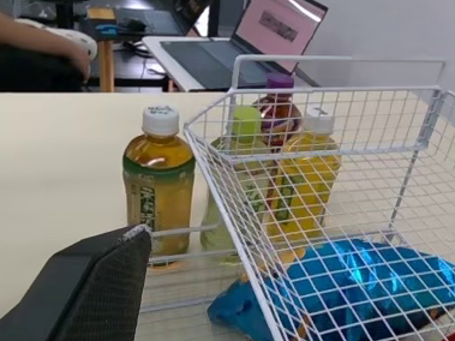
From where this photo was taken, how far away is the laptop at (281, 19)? Approx. 120.7 cm
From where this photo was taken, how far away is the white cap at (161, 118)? Approx. 37.0 cm
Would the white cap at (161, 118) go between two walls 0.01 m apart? No
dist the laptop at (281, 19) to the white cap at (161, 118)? Approx. 92.8 cm
